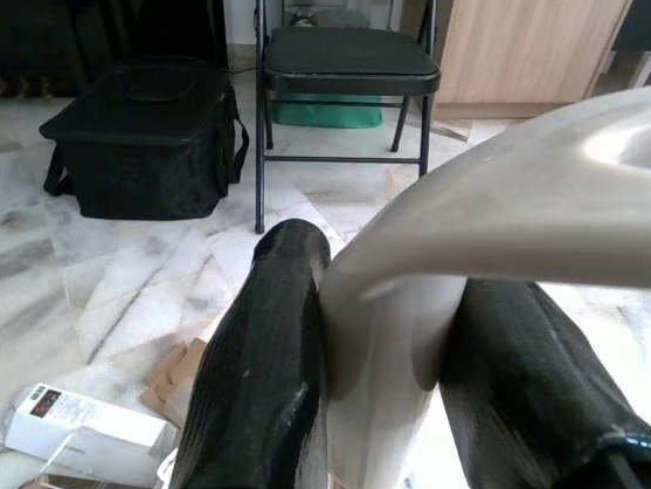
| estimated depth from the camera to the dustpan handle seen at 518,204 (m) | 0.07 |
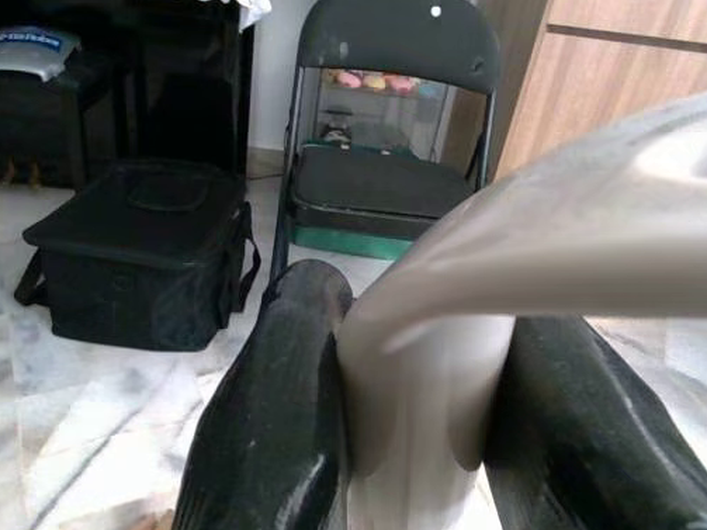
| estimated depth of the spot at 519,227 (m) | 0.07 |
